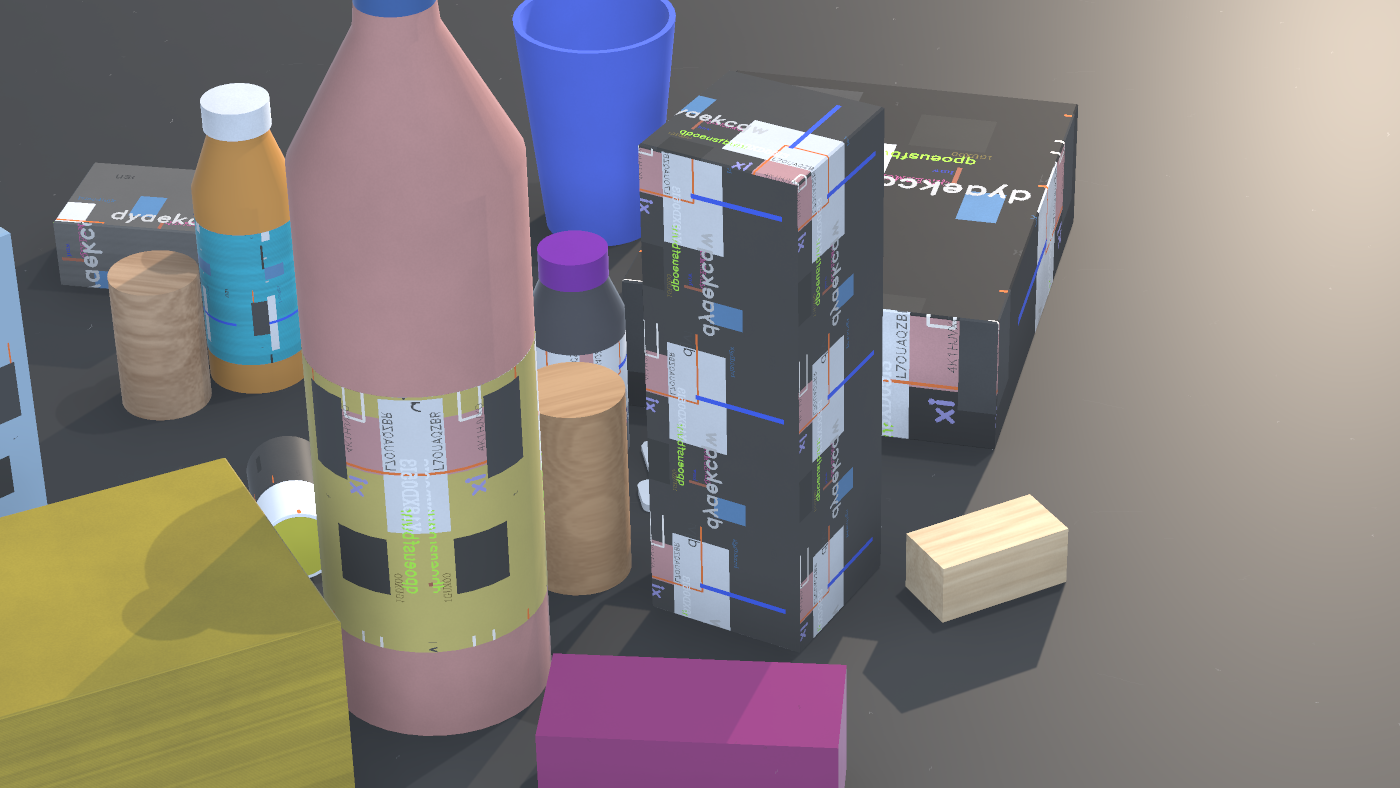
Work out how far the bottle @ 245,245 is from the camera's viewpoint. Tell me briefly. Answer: The depth of the bottle @ 245,245 is 1.6 m.
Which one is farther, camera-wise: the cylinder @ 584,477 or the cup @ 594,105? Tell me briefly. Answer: Comparing the cylinder @ 584,477 with the cup @ 594,105, the object at greater depth is the cup.
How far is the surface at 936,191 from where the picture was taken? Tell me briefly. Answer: Along the camera's viewing axis, the surface at 936,191 is 1.7 m out.
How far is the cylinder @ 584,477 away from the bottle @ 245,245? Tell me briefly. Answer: The straight-line distance between the cylinder @ 584,477 and the bottle @ 245,245 is 0.2 m.
